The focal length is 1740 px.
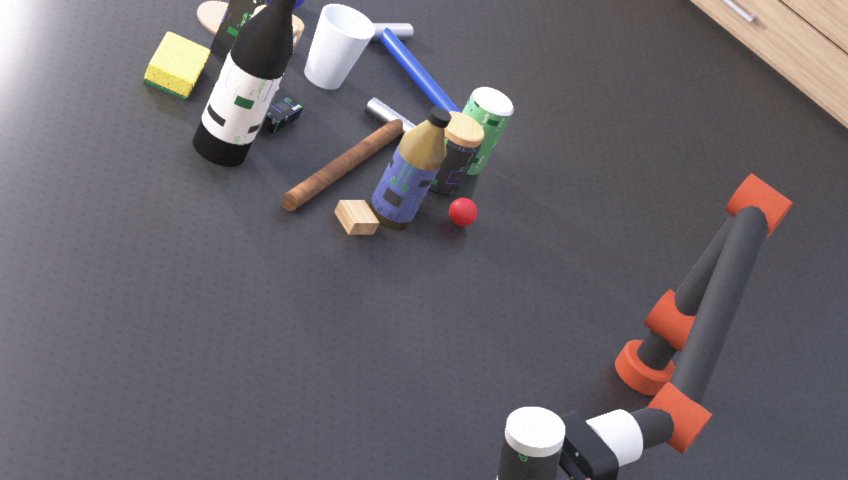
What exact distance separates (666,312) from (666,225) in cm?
45.0

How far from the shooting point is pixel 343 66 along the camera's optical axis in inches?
101.81

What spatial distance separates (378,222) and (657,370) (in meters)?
0.427

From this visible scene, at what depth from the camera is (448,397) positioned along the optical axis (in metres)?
2.169

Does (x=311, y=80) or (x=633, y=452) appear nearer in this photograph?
(x=633, y=452)

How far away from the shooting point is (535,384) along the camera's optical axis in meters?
2.264

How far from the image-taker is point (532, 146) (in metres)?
2.739

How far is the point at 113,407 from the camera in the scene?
1.911 meters

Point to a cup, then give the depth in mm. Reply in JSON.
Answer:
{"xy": [337, 45], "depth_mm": 2556}

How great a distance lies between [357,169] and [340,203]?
129 mm

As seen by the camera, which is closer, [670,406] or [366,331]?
[670,406]

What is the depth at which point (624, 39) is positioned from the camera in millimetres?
3181

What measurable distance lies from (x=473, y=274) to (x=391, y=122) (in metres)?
0.303

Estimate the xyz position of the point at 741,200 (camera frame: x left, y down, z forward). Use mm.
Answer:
(-409, -51, 2236)

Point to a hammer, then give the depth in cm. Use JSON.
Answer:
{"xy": [352, 155], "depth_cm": 245.4}

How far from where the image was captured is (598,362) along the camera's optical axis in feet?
7.748

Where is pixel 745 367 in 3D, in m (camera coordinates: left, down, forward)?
(-0.464, 0.184, 2.505)

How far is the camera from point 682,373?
6.859 feet

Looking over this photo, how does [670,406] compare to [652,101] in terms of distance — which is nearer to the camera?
[670,406]
